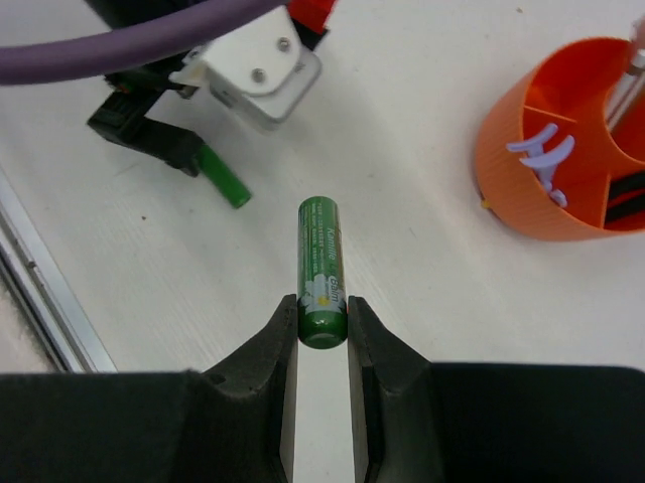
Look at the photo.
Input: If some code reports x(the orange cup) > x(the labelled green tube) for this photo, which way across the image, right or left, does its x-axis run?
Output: Right.
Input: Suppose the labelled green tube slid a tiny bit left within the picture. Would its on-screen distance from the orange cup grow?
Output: Yes.
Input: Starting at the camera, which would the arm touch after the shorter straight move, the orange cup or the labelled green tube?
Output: The labelled green tube.
